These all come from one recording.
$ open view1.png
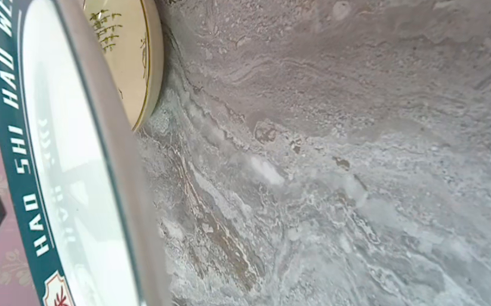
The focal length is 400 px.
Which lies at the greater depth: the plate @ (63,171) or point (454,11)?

point (454,11)

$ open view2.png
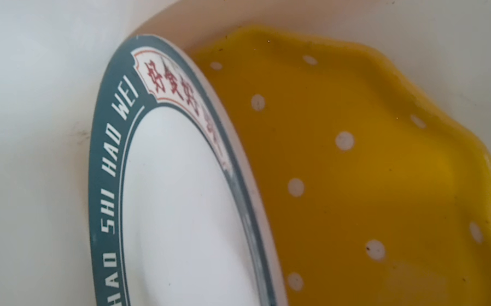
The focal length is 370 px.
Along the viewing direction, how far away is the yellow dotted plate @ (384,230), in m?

0.159

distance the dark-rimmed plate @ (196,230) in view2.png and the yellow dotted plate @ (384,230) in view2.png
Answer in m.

0.081

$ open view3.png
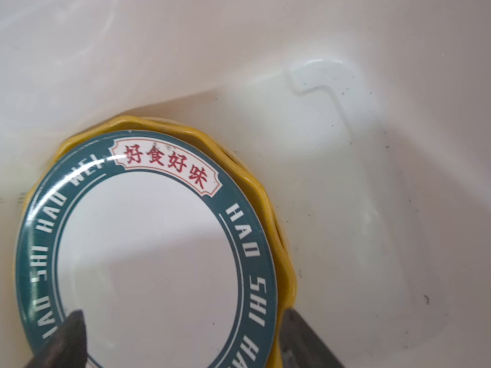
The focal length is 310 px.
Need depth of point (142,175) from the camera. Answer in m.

0.194

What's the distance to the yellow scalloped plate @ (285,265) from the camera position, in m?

0.188

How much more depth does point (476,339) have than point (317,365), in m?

0.145

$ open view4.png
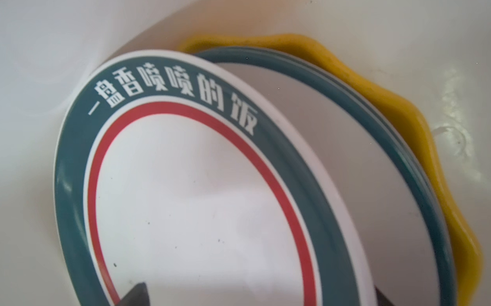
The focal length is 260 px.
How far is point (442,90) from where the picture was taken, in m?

0.124

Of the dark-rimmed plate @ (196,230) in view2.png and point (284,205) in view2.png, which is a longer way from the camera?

point (284,205) in view2.png

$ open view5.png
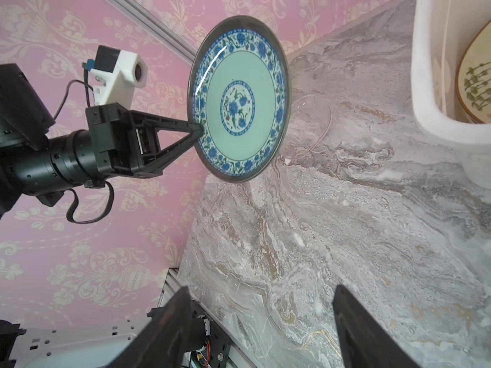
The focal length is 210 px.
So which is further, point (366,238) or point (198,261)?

point (198,261)

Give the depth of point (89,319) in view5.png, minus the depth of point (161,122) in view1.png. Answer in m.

0.260

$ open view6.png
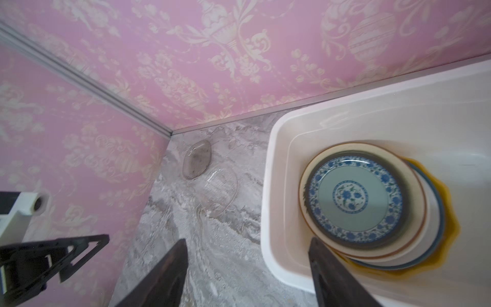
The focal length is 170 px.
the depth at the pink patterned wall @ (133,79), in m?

0.615

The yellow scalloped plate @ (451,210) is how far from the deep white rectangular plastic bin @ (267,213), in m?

0.258

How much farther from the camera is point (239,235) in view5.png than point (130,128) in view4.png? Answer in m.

0.421

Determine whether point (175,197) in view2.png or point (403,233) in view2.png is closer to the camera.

point (175,197) in view2.png

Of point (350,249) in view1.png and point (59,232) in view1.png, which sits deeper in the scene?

point (350,249) in view1.png

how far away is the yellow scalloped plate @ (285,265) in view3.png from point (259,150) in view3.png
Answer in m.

0.074

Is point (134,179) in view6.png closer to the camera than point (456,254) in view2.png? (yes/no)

no

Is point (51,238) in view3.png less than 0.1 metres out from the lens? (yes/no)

no

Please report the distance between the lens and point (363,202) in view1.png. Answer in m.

0.247

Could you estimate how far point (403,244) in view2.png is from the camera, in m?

0.156

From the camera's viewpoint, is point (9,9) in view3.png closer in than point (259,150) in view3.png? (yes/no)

yes

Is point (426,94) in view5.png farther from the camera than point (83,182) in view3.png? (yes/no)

no

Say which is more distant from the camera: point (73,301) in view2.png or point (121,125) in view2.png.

point (73,301) in view2.png

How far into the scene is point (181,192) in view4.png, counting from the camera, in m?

0.127

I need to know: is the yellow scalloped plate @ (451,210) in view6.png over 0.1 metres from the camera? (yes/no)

yes

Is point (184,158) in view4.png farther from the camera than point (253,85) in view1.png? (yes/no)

no

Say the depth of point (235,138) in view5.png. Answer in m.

0.235

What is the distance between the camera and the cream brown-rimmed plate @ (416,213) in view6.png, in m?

0.239

